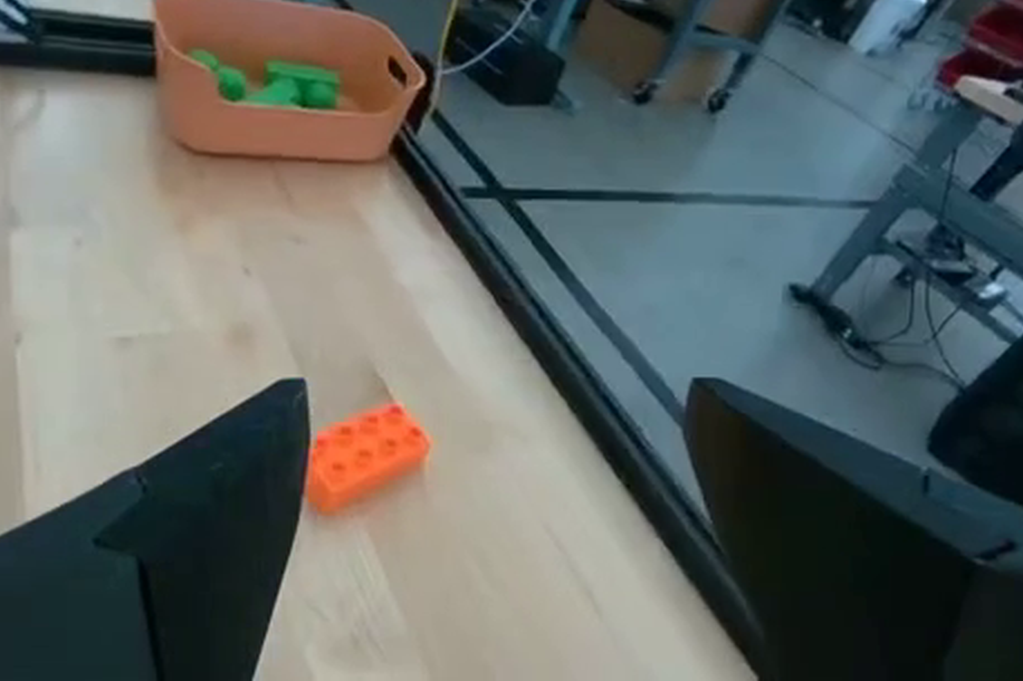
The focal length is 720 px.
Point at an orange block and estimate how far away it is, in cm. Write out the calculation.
Pixel: (371, 447)
Endpoints: (344, 423), (377, 486)
Size in pixels = √((377 − 344)² + (486 − 423)²) = 71 px
True size ≈ 3.4 cm
Depth = focal length × true size / size in pixels = 720 × 3.4 / 71 = 34.5 cm
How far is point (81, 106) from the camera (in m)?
0.538
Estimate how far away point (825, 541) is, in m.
0.074
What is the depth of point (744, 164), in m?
3.294
